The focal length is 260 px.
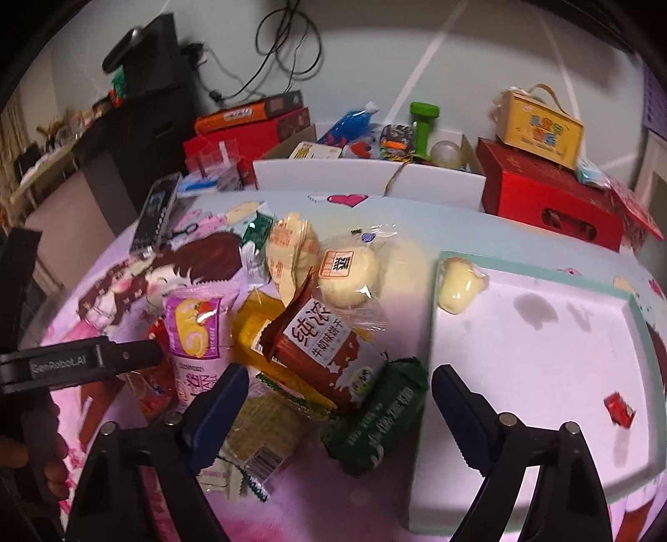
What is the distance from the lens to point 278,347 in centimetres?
13.4

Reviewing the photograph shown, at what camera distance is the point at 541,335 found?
7.23 inches

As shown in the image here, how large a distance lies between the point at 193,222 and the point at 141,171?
0.345 meters

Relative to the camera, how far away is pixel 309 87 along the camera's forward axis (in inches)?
20.99

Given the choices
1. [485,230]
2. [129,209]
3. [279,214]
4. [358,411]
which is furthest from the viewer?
[129,209]

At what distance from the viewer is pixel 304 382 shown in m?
0.162

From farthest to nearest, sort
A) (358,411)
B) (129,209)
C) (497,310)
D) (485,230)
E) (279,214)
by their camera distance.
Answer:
(129,209)
(279,214)
(485,230)
(497,310)
(358,411)

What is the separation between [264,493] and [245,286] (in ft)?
0.653

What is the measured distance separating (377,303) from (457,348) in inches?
3.20

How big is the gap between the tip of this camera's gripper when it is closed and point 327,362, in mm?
13

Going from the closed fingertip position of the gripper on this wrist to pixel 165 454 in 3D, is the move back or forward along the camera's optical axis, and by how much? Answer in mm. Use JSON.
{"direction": "back", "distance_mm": 79}

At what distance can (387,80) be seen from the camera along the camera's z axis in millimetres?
467

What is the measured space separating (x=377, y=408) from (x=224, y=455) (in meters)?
0.100

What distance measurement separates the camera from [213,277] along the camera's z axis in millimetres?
270

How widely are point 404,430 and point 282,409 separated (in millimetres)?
80

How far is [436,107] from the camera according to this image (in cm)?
44.8

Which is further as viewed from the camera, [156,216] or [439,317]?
[156,216]

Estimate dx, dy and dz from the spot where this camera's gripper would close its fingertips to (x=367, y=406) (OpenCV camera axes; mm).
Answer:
(15, 26, 5)

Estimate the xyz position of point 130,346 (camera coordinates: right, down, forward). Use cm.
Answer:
(-13.1, 3.3, 12.1)

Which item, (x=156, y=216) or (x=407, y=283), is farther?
(x=156, y=216)

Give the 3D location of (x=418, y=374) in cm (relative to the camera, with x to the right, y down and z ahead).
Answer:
(4.7, 4.7, 14.1)

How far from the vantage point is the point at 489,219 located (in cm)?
31.1

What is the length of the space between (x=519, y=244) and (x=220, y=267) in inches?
14.95

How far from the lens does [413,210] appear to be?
330 millimetres

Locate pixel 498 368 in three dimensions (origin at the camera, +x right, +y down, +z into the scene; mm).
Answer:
(130, 60, 173)

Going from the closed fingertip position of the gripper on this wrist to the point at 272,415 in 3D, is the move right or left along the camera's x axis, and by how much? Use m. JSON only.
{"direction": "left", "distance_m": 0.044}

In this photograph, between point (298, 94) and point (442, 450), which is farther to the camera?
point (298, 94)
